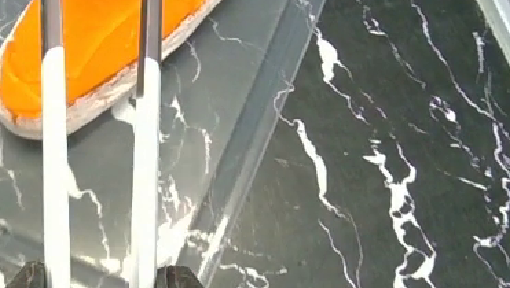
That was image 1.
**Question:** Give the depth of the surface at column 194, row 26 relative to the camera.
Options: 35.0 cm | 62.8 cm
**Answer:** 35.0 cm

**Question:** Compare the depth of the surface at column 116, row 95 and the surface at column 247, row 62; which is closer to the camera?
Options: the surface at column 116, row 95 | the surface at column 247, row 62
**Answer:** the surface at column 116, row 95

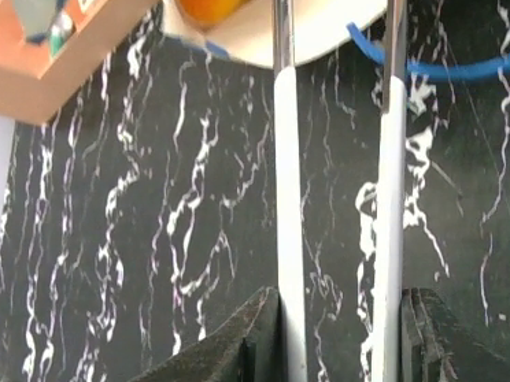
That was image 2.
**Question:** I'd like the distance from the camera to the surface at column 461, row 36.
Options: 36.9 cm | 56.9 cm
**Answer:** 36.9 cm

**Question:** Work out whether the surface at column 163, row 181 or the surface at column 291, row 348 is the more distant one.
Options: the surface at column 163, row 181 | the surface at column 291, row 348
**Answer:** the surface at column 163, row 181

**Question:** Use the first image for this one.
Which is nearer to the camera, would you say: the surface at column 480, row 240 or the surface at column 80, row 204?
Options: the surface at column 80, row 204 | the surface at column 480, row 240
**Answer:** the surface at column 80, row 204

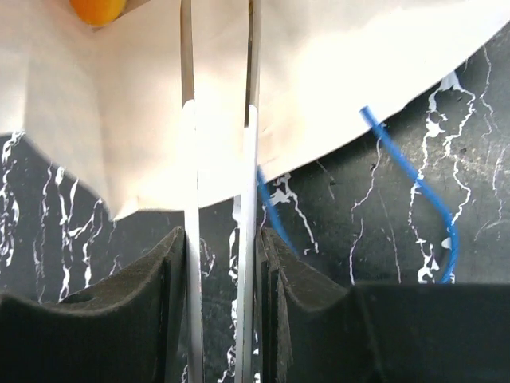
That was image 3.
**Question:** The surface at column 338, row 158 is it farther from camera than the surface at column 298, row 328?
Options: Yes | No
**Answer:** Yes

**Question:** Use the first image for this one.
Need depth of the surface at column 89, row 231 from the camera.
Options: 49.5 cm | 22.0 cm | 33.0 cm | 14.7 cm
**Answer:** 33.0 cm

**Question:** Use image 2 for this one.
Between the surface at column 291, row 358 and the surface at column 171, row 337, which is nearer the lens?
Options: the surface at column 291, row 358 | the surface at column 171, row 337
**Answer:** the surface at column 291, row 358

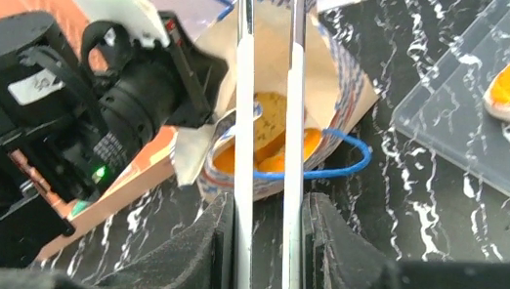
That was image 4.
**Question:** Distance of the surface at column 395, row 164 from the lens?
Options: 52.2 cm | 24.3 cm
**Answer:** 52.2 cm

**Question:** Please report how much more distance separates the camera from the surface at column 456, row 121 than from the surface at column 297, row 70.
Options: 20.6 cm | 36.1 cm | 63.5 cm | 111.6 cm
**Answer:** 36.1 cm

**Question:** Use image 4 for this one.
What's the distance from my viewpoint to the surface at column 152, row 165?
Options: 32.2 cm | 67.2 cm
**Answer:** 67.2 cm

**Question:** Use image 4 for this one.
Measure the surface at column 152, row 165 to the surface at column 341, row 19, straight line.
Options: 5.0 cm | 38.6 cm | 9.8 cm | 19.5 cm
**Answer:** 38.6 cm

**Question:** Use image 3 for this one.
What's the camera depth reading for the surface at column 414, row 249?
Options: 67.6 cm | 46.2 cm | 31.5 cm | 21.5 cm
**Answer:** 21.5 cm

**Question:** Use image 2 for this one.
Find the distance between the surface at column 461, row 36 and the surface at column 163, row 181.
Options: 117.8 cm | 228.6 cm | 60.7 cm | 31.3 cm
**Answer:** 31.3 cm

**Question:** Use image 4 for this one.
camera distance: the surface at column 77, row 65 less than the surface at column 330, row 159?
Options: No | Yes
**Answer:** Yes

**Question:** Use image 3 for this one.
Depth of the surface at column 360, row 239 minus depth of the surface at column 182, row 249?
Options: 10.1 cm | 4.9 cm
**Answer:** 10.1 cm

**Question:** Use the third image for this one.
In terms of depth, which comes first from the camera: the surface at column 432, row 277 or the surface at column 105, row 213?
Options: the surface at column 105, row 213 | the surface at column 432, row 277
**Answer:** the surface at column 432, row 277

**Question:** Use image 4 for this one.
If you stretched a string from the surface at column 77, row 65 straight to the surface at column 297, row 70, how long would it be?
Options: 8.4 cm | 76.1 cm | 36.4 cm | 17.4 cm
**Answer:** 17.4 cm

